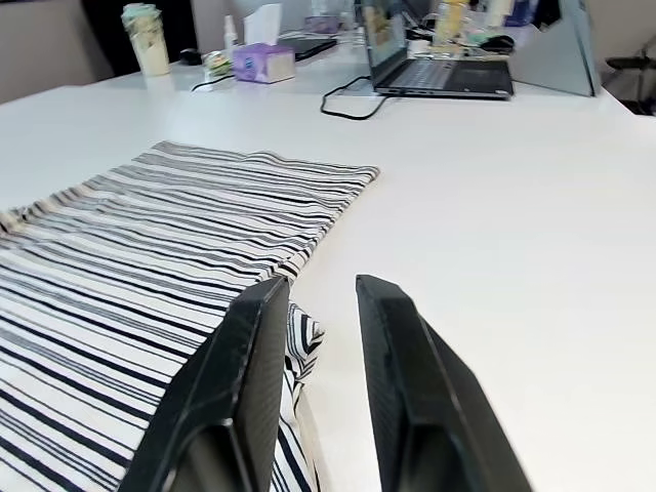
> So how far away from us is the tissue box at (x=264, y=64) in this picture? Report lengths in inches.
27.5 in
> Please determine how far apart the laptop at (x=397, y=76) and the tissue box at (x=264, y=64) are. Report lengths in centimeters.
29.5 cm
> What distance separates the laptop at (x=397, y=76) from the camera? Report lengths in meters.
0.678 m
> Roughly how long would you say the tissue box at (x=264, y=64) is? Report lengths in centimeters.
14.5 cm
